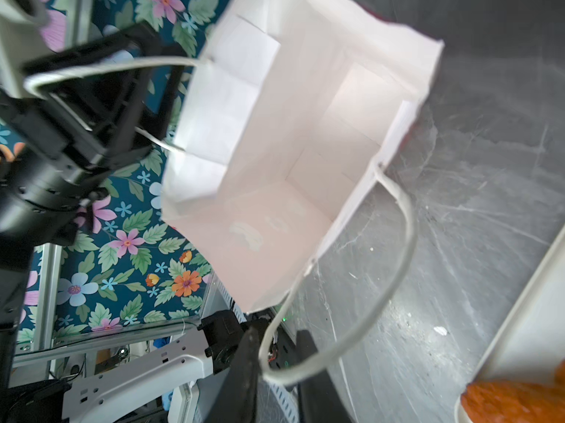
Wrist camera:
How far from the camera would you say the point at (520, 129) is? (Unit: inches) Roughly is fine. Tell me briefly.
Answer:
Approximately 10 inches.
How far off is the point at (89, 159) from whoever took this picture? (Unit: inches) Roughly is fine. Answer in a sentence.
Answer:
It's roughly 6 inches from the lens.
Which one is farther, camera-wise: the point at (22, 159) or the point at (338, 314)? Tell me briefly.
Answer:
The point at (338, 314), by depth.
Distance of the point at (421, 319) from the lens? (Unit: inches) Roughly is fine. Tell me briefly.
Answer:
13 inches or so.
